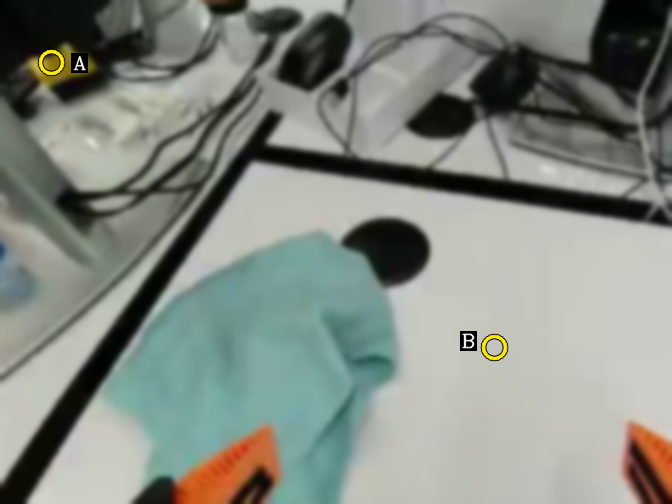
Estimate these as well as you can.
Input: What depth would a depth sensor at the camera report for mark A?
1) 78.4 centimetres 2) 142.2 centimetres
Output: 1
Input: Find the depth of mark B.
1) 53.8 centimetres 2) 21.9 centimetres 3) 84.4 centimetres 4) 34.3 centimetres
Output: 4
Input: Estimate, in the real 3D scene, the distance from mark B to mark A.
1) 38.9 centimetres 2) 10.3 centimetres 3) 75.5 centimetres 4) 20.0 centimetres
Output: 3
